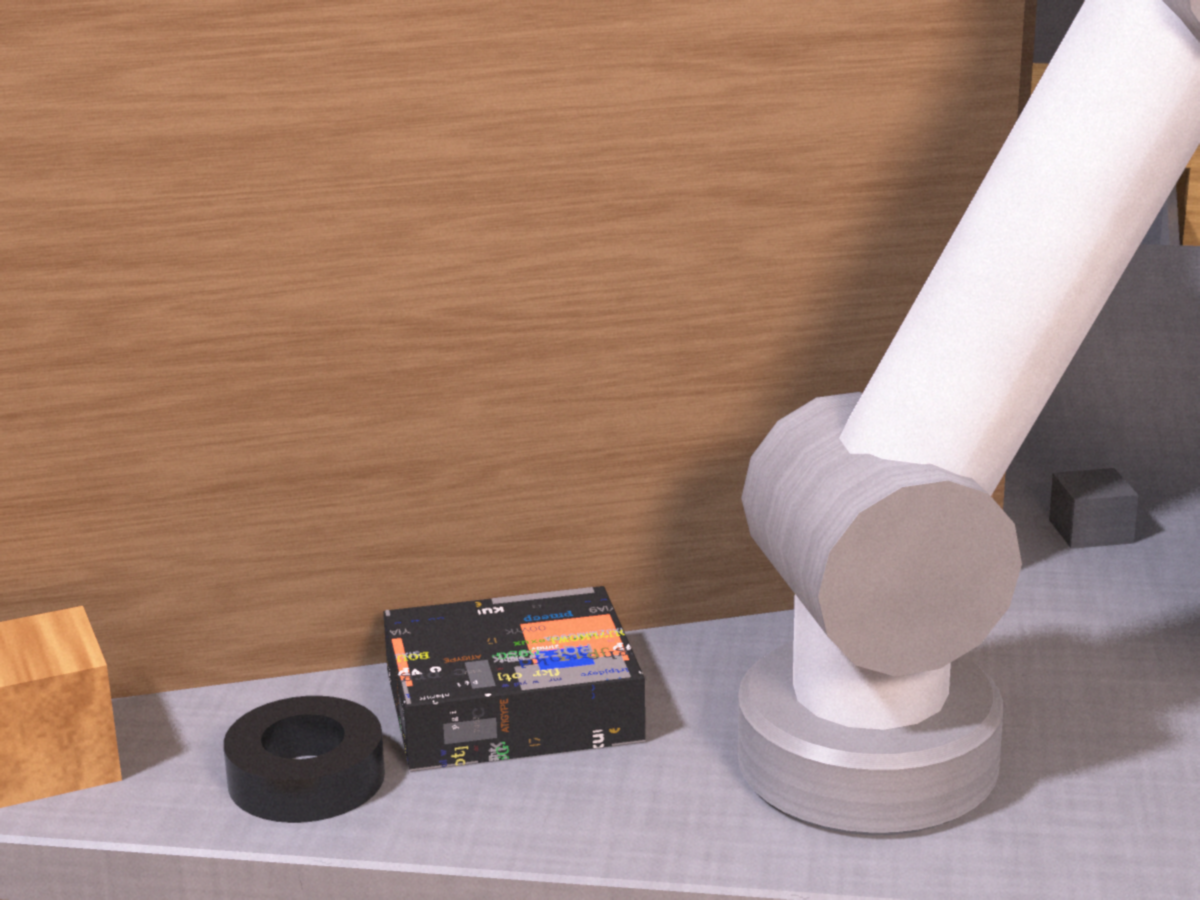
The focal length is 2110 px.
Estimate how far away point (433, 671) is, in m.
0.828
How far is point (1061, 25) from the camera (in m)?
3.455
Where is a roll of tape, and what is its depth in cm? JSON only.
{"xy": [305, 780], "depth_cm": 78.1}
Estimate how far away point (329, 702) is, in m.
0.830
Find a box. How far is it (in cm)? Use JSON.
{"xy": [512, 678], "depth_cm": 82.2}
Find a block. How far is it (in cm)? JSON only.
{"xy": [1093, 508], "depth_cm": 97.3}
